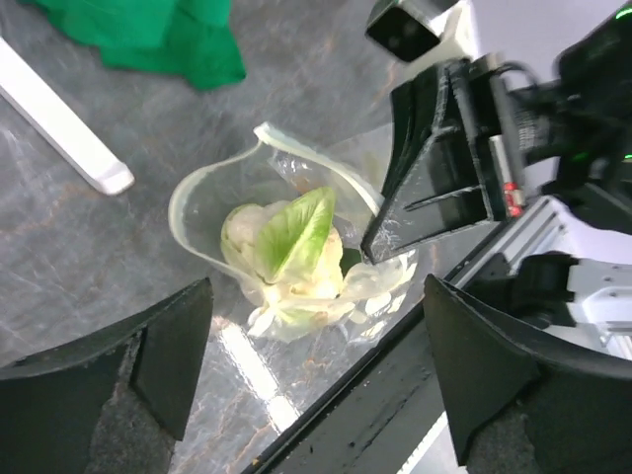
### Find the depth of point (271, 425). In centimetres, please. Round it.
Point (271, 425) sits about 39 cm away.

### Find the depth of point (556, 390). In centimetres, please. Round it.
Maybe 7 cm.

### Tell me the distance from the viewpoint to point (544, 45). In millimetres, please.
Roughly 602 mm from the viewpoint.

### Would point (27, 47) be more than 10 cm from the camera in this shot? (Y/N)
Y.

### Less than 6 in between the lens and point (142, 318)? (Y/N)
Y.

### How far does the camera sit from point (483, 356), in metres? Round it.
It's 0.09 m away.

